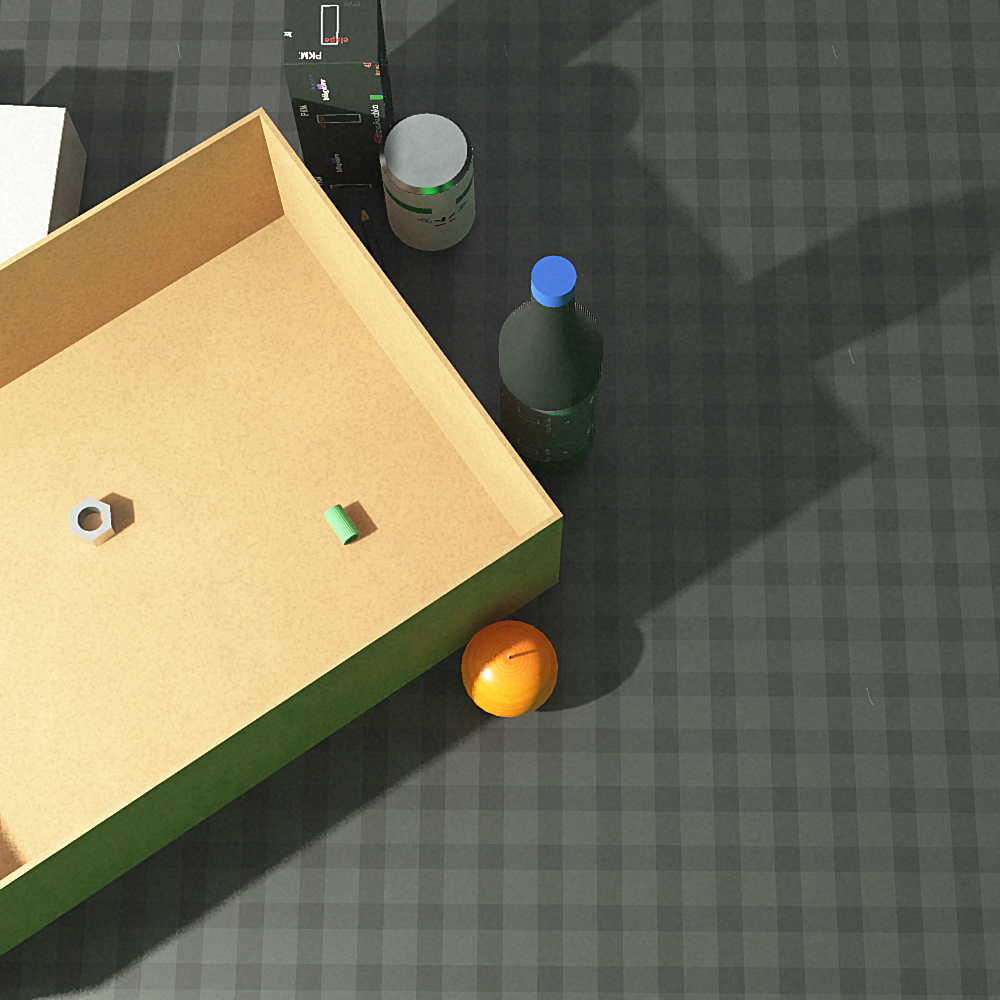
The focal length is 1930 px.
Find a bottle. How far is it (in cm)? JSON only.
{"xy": [550, 373], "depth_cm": 136.6}
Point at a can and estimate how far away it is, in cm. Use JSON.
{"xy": [428, 180], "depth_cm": 152.0}
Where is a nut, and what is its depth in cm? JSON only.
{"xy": [83, 513], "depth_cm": 153.8}
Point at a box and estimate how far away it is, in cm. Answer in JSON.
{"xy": [338, 88], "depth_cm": 148.6}
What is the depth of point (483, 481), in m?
1.53
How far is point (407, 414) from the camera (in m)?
1.57
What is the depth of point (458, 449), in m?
1.55
